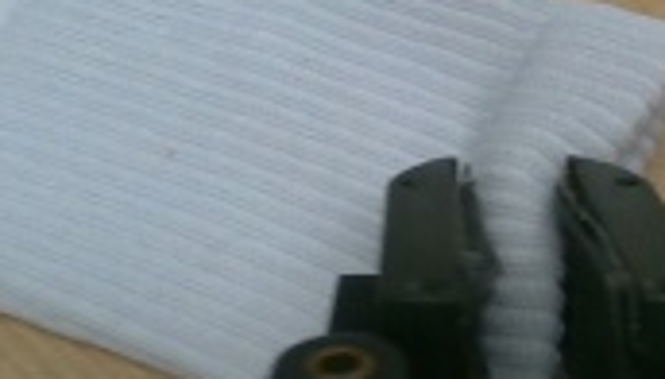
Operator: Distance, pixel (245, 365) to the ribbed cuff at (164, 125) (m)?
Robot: I get 0.040 m.
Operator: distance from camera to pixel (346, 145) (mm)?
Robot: Roughly 125 mm from the viewpoint.
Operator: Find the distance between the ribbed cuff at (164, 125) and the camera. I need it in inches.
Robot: 5.2 in, roughly.
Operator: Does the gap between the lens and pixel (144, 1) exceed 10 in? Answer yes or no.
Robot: no
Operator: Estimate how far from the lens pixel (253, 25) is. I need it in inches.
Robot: It's roughly 5.4 in from the lens.
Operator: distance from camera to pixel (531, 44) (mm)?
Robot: I'd estimate 107 mm.
